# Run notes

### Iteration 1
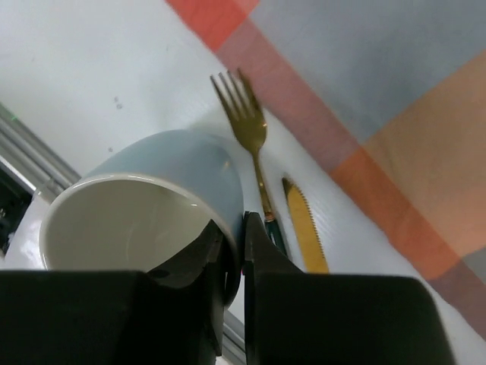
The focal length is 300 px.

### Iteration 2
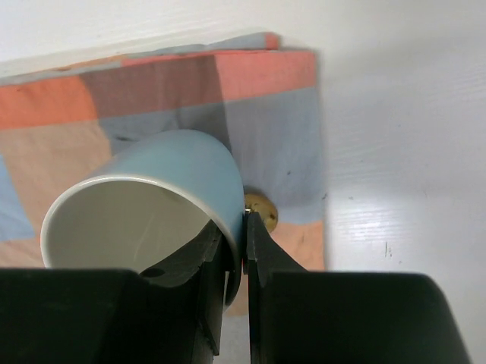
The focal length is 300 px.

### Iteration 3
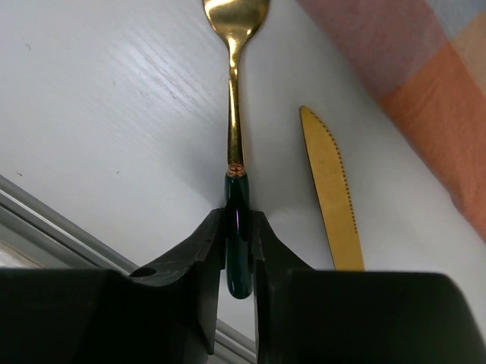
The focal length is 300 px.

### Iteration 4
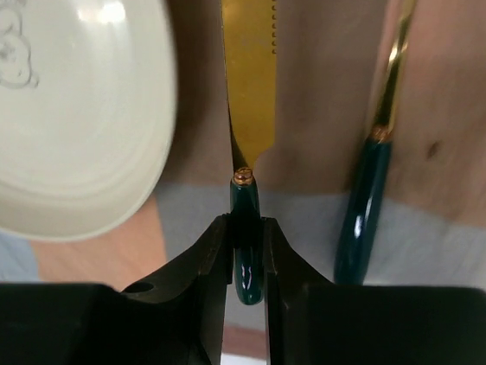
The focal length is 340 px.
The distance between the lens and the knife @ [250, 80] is ten centimetres.
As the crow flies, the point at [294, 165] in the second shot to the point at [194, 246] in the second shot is fifteen centimetres.
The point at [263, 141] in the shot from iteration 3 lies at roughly thirteen centimetres from the camera.
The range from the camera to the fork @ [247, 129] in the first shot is twenty centimetres.
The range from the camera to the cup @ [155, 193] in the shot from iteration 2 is nineteen centimetres.
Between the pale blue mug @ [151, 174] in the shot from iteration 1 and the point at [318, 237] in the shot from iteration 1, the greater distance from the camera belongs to the point at [318, 237] in the shot from iteration 1.
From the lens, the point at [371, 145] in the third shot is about twelve centimetres away.
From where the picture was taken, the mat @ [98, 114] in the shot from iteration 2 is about twenty-three centimetres away.
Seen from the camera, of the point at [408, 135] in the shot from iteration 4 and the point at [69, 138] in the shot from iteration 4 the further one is the point at [69, 138] in the shot from iteration 4.
